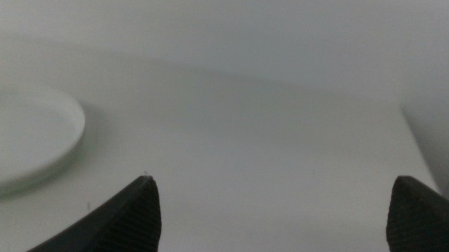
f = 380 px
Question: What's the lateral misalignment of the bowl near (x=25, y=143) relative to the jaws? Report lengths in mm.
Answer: left 249

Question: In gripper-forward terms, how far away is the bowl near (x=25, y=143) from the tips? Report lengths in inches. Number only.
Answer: 10.2

